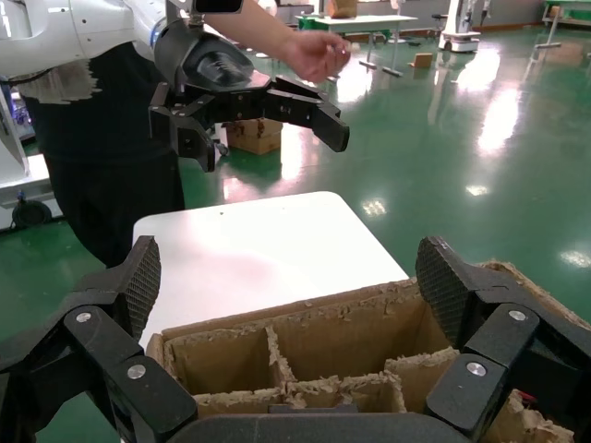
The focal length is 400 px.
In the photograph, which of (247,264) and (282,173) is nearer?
(247,264)

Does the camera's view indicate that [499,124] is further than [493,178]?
Yes

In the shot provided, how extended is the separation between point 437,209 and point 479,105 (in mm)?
1917

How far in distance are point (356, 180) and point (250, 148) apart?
83.5cm

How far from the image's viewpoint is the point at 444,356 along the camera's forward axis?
387 mm

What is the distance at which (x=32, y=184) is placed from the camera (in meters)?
2.057

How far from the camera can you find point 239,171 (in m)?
2.629

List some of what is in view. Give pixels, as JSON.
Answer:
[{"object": "person", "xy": [106, 139]}]

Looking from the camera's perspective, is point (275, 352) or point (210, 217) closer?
point (275, 352)

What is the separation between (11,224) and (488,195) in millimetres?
2713

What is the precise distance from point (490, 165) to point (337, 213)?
206.1 cm

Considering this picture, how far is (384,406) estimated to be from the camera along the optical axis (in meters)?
0.364

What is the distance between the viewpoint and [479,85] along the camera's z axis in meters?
4.230

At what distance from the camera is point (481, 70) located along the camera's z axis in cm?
467.5

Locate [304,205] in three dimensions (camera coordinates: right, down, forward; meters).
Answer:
(0.021, -0.042, 1.073)

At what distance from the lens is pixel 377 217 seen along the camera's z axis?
2.203 m

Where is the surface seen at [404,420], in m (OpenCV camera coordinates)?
(0.018, 0.033, 0.067)

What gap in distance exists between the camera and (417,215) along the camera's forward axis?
87.44 inches
